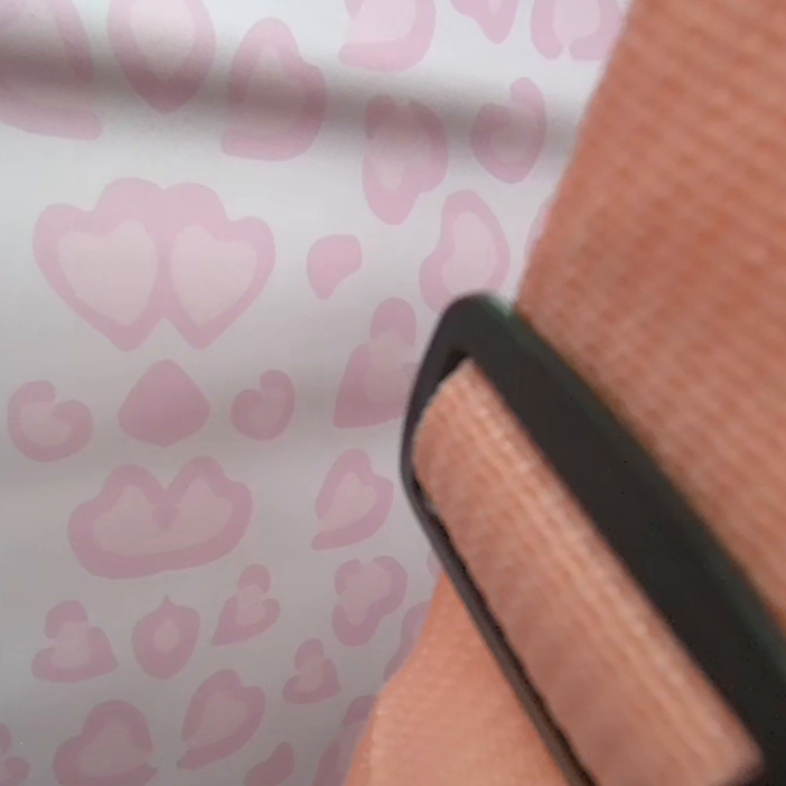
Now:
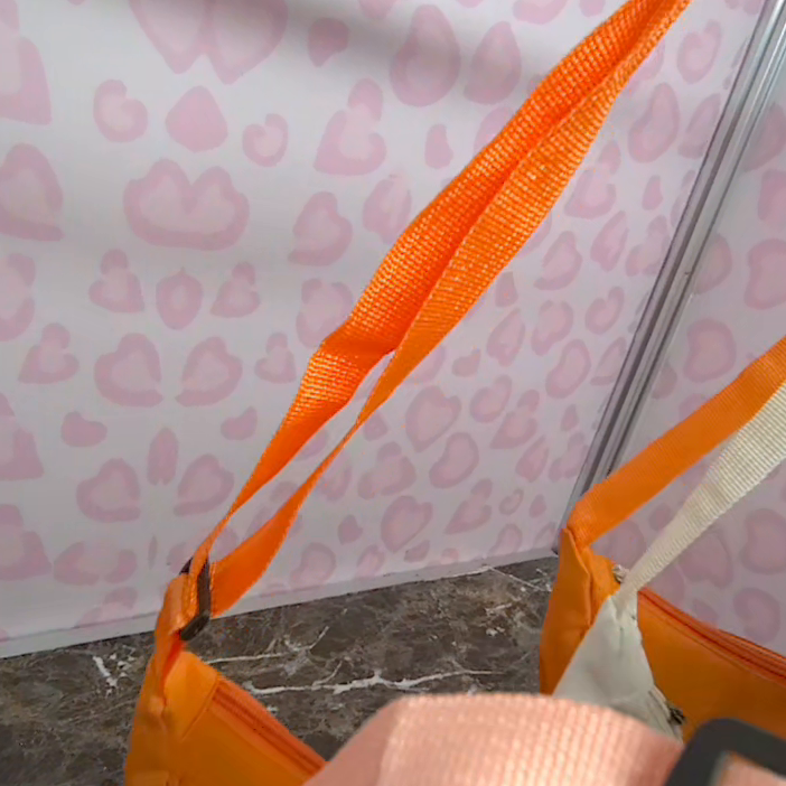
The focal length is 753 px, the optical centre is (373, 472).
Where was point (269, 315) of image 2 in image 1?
[293, 622]
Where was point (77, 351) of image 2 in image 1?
[24, 747]
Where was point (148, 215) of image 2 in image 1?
[108, 543]
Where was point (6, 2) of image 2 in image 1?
out of view
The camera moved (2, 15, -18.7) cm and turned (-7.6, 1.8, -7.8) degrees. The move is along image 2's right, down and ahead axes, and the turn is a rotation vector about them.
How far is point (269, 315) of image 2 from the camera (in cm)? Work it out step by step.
Same point in image 1: (293, 622)
Lens distortion: small, but non-square pixels can throw off triangulation
Estimated depth ≈ 68.0 cm
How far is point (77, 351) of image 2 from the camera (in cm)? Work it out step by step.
Same point in image 1: (24, 747)
Lens distortion: small, but non-square pixels can throw off triangulation
Estimated depth ≈ 60.9 cm
